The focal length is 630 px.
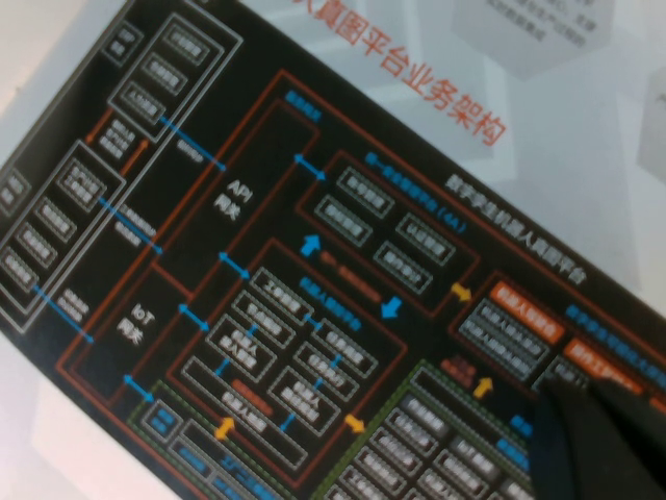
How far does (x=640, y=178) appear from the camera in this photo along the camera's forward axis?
0.442 feet

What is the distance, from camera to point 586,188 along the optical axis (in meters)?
0.14

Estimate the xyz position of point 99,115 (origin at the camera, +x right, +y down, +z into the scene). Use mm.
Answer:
(-59, -38, 162)

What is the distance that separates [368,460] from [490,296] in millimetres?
45

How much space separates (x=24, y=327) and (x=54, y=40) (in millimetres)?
76

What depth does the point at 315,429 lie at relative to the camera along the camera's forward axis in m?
0.14

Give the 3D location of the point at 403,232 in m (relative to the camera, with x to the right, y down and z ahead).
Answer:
(0.016, -0.007, 0.144)

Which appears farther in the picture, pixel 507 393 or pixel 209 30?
pixel 209 30

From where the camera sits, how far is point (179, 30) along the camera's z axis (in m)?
0.16

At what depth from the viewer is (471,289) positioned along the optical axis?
0.458ft

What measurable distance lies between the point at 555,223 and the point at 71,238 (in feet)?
0.38

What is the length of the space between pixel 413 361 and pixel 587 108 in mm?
67

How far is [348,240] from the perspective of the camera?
0.481ft

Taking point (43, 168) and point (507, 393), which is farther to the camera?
point (43, 168)

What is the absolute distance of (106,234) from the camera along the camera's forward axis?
15.9 cm

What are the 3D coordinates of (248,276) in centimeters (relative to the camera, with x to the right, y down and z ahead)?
(-2.0, 0.3, 15.1)

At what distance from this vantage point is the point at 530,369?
0.14 metres

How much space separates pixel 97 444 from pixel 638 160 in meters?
0.14

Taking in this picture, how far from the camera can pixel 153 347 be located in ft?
0.51
